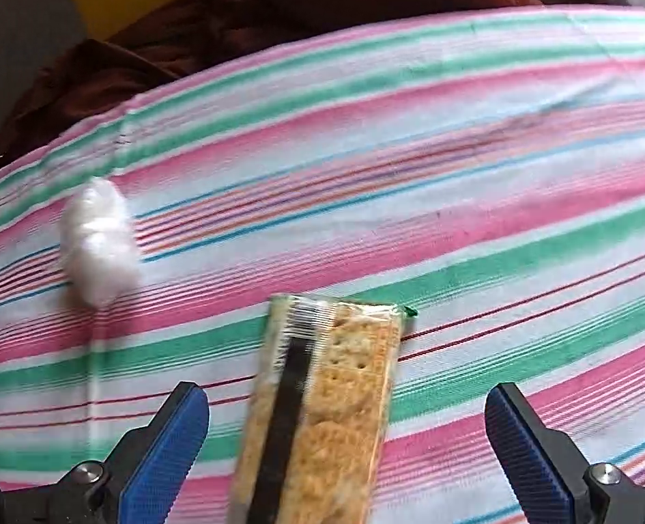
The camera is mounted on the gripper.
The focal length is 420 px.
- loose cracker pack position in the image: column 318, row 429
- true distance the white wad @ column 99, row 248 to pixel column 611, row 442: 22.3 cm
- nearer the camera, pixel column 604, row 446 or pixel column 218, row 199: Pixel column 604, row 446
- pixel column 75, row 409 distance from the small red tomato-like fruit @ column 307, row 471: Small red tomato-like fruit not visible
